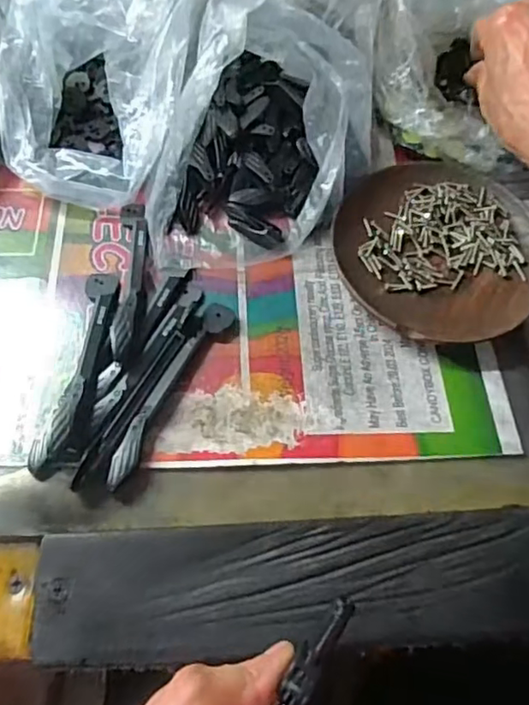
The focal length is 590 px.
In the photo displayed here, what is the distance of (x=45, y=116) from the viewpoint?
0.341 m

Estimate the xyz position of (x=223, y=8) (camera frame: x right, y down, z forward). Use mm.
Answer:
(-21, -178, 290)

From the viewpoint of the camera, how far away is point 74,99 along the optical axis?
0.363 metres

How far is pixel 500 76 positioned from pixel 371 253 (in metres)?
0.120

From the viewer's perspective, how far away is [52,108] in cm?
34.3

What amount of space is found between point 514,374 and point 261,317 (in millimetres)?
133

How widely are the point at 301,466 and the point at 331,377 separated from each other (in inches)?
1.93

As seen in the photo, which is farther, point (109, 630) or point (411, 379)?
point (411, 379)

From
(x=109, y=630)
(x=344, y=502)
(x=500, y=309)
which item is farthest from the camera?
(x=500, y=309)

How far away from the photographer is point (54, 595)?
0.819 ft

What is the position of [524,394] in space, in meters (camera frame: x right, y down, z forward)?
(0.131, 0.020, 0.310)

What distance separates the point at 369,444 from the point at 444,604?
0.237 ft

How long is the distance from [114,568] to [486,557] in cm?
15.9

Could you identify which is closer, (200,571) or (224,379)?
(200,571)

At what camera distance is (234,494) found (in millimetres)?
280

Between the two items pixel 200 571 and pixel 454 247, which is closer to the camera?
pixel 200 571

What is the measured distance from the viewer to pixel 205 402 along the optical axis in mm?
295

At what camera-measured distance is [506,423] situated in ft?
0.989

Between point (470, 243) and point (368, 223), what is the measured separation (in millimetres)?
58

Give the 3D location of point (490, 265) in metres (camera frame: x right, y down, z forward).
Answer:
(0.125, -0.049, 0.332)

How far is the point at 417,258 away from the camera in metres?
0.332

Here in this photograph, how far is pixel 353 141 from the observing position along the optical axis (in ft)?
1.118

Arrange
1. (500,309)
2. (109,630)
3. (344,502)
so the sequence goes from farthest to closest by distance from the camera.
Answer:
(500,309)
(344,502)
(109,630)
